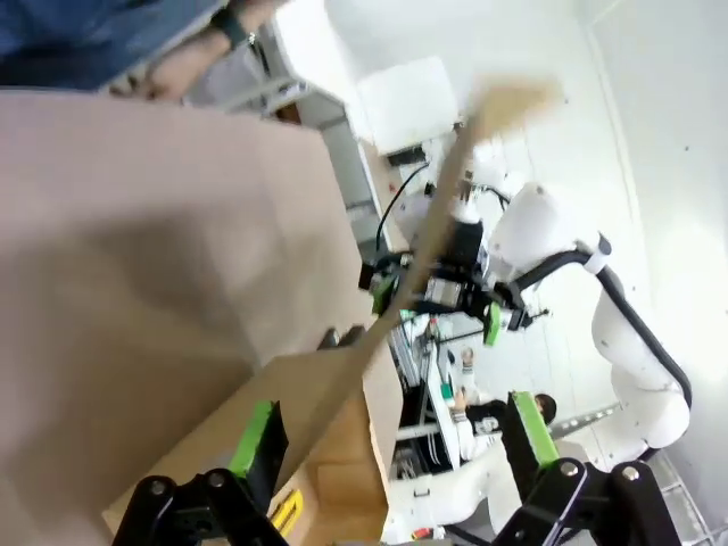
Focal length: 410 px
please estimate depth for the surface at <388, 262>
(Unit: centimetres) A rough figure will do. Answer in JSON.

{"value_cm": 37}

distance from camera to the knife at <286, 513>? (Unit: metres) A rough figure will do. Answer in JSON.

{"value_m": 0.33}

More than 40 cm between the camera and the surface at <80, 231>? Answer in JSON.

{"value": false}

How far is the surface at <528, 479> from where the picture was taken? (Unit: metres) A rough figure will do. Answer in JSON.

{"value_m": 0.10}

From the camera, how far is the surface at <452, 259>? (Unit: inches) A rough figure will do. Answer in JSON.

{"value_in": 16}

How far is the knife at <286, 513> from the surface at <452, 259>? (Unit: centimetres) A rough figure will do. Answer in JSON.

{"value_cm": 29}

